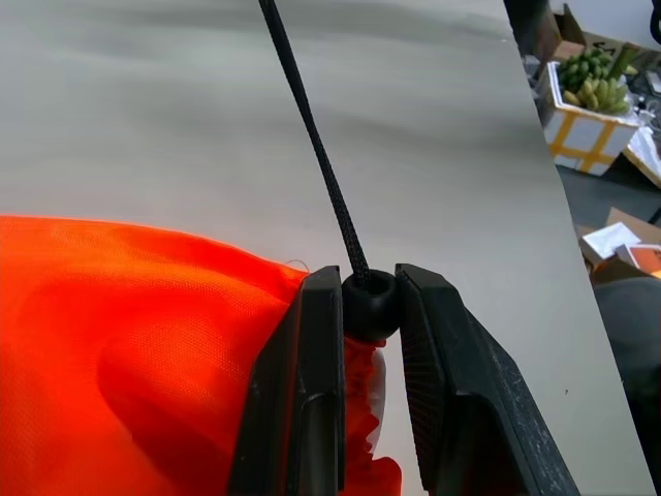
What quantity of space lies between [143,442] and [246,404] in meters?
0.06

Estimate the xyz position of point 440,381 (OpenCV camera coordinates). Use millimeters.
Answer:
(17, 21, 63)

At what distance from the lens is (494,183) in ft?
0.70

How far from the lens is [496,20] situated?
1.276 ft

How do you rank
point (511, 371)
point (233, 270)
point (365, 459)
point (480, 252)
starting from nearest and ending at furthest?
point (511, 371) < point (365, 459) < point (233, 270) < point (480, 252)

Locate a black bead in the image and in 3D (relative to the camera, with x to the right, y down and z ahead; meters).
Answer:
(369, 304), at (0.009, 0.012, 0.091)

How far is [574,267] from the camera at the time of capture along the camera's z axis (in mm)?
181

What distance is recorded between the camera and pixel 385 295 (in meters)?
0.09

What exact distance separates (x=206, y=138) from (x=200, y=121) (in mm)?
15

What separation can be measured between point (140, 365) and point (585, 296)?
0.17 metres

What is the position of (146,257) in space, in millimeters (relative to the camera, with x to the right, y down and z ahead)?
(-62, 3, 136)

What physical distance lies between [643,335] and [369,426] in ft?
1.08

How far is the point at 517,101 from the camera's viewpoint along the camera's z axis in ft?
0.92

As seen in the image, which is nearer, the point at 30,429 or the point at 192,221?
the point at 30,429

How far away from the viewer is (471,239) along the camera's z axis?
0.598 feet

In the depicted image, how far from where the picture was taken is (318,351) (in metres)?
0.07

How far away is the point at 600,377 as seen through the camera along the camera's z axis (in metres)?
0.14

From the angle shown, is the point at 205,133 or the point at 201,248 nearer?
the point at 201,248
